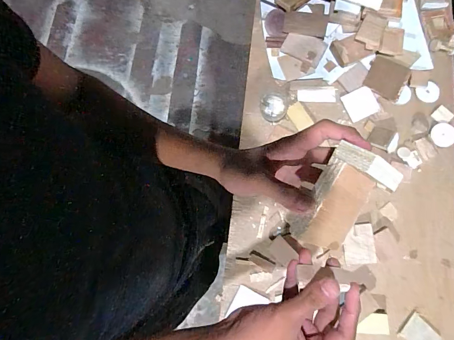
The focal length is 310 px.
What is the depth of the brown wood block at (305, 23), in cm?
79.7
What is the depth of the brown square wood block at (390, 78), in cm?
75.6
